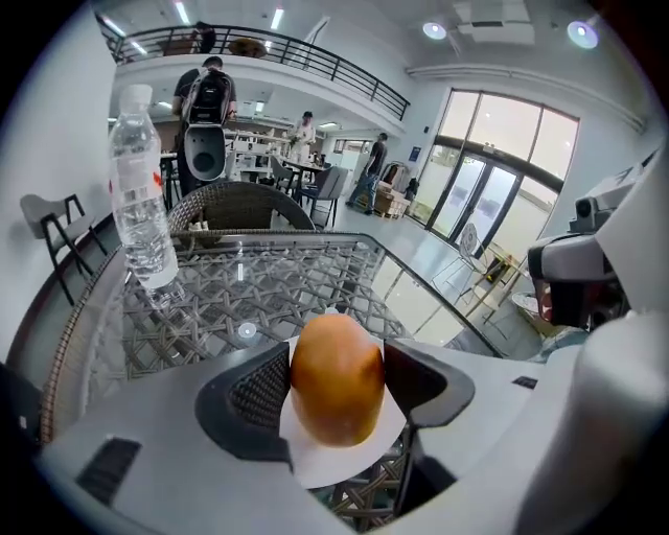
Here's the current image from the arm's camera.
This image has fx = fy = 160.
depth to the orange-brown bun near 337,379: 82 millimeters
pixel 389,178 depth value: 3972 millimeters
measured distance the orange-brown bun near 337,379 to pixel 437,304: 295 millimeters
